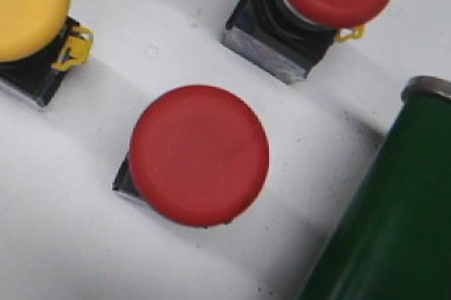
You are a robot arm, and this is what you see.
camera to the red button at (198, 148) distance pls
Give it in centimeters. 17.2
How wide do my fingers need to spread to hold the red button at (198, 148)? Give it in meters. 0.037
